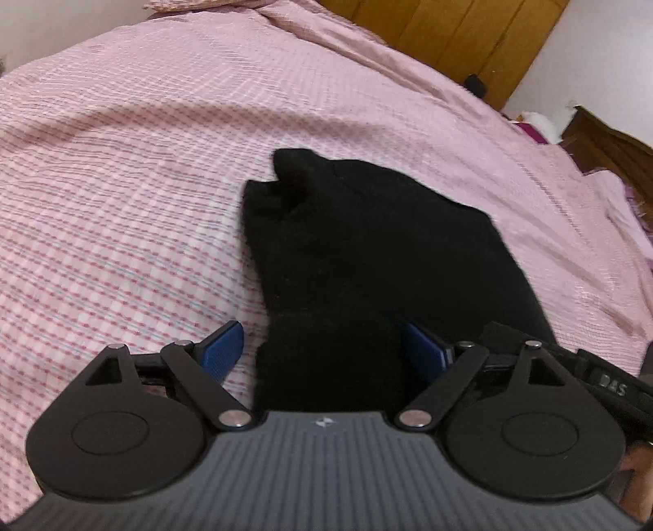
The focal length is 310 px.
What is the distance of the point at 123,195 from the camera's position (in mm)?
163

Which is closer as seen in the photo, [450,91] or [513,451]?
[513,451]

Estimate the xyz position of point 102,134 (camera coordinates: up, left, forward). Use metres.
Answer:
(0.099, 0.180, 0.183)

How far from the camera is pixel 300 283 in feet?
0.50

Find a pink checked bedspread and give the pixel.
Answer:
(122, 204)

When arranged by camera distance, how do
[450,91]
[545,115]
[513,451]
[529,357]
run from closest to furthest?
[513,451] < [529,357] < [450,91] < [545,115]

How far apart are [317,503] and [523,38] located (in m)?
3.27

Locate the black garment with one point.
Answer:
(367, 253)

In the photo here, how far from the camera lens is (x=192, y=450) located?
0.05 meters

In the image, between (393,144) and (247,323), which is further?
(393,144)

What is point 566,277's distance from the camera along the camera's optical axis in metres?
0.38

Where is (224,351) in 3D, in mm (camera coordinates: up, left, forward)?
(-37, 40, 112)

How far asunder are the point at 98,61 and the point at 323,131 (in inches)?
13.07

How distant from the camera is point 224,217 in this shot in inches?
7.29

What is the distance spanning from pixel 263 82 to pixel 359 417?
1.280ft

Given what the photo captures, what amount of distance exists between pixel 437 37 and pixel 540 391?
2.88 meters

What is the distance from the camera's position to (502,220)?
1.225 ft

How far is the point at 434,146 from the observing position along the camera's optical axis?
39.4 centimetres

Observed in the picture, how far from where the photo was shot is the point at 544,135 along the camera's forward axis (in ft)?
5.02
